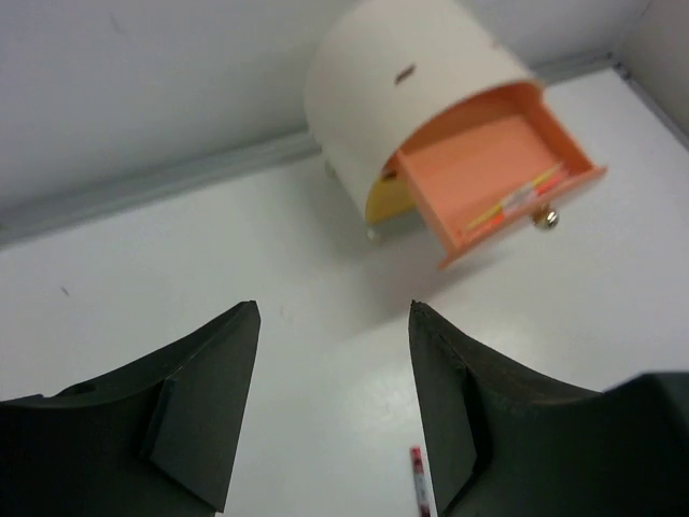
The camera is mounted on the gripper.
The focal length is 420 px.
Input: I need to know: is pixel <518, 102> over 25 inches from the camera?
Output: no
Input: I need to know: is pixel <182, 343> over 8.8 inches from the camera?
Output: no
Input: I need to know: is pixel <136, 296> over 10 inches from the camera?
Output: yes
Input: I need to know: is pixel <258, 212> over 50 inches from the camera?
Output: no
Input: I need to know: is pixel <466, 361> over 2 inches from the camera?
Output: yes
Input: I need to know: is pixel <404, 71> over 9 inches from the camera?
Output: yes
